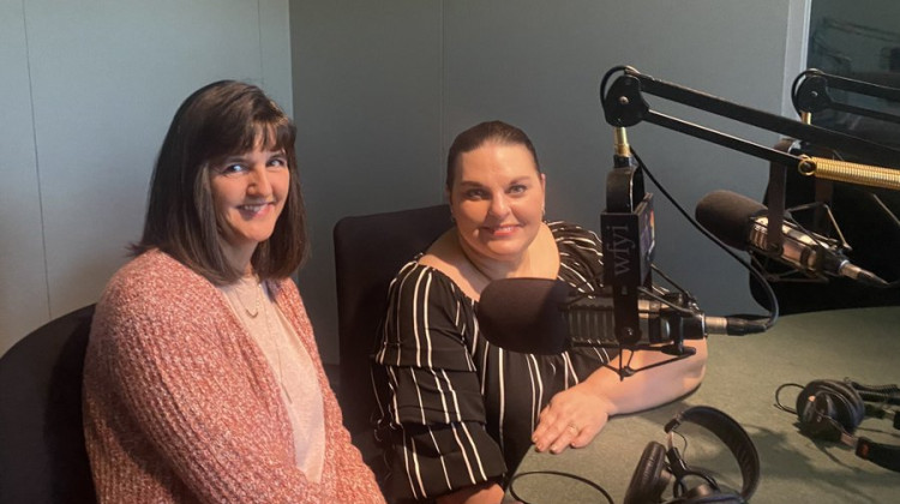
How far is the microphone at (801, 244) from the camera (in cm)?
104.5
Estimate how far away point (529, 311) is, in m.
0.89
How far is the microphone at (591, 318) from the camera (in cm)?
86.5
